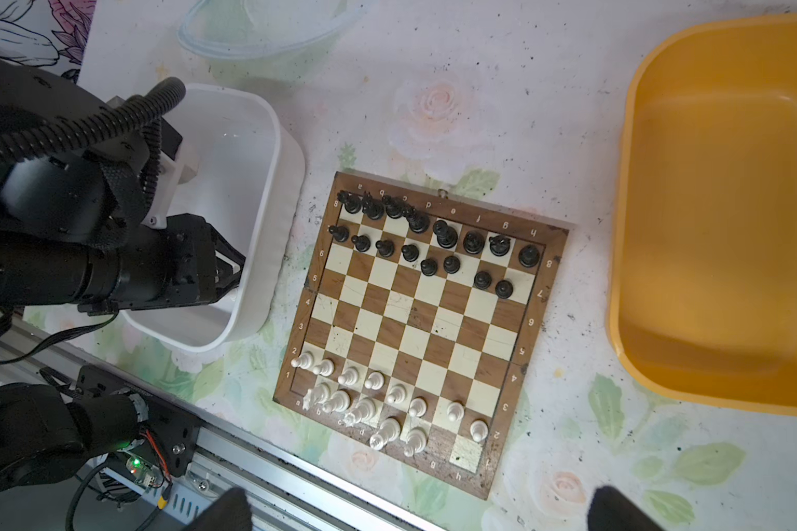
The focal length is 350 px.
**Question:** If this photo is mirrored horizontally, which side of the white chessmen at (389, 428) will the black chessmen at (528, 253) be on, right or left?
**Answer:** left

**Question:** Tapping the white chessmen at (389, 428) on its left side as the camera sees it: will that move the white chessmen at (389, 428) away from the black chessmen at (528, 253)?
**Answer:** no

